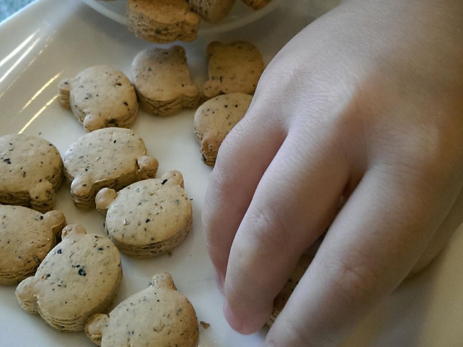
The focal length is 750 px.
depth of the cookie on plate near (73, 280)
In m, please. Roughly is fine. 0.20 m
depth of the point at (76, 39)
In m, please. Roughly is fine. 0.27 m
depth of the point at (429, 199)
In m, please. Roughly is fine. 0.16 m
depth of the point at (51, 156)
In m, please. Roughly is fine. 0.23 m
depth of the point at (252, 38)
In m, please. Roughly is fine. 0.27 m
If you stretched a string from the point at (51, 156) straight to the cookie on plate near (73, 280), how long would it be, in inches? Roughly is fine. 2 in
